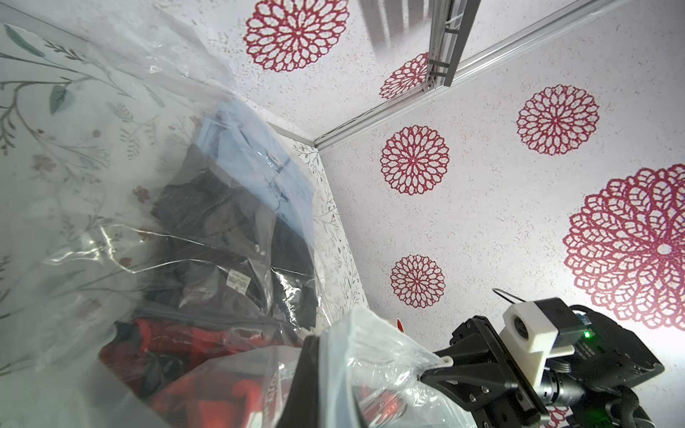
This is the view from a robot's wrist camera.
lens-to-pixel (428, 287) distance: 79.2 centimetres
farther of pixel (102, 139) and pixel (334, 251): Pixel (334, 251)
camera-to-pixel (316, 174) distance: 68.7 centimetres
